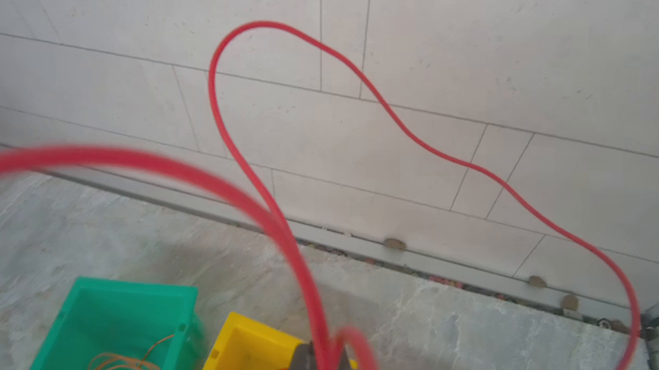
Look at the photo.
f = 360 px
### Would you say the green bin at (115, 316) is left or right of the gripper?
Left.

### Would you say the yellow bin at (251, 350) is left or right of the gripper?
Left.

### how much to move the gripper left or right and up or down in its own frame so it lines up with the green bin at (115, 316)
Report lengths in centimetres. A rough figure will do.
Left 21 cm and down 22 cm.

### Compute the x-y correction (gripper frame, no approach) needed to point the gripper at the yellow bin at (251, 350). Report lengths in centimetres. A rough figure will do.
Left 6 cm and down 22 cm.

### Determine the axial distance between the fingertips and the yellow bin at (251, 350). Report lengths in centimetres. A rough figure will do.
17 cm.

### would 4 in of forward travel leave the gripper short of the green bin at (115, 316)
Yes.

